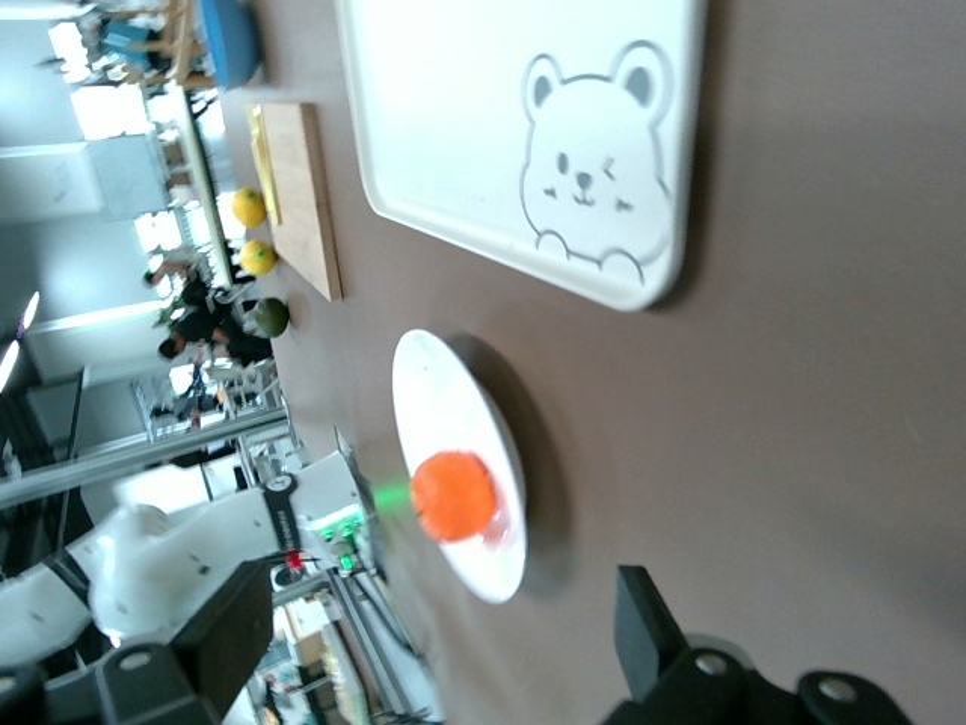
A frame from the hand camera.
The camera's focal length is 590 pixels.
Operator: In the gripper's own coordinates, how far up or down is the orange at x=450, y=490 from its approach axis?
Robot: down by 66 mm
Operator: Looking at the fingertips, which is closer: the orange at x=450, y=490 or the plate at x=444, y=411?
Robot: the orange
